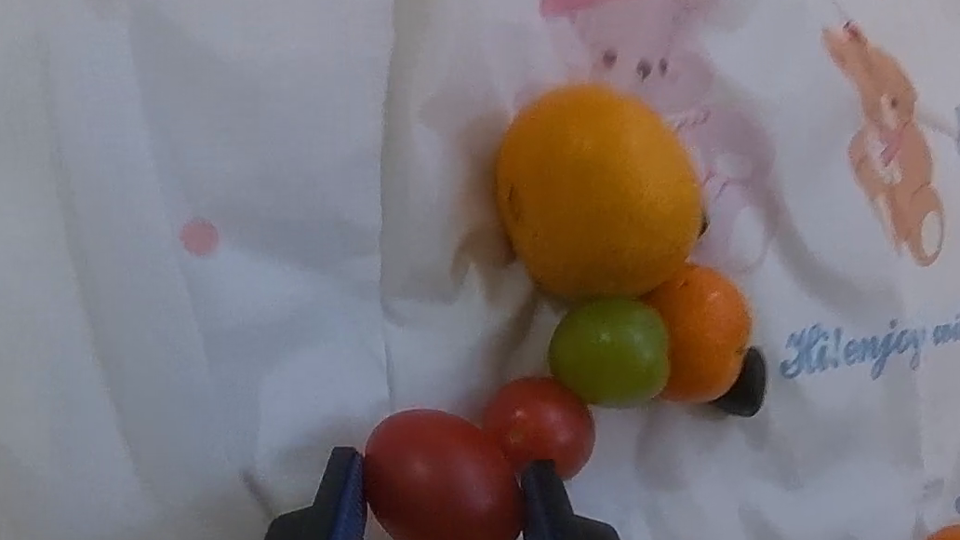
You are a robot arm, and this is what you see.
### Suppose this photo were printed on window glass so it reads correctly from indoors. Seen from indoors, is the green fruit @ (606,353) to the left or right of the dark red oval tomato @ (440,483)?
right

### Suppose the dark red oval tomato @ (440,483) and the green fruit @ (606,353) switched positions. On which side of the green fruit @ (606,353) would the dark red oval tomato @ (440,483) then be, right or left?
right

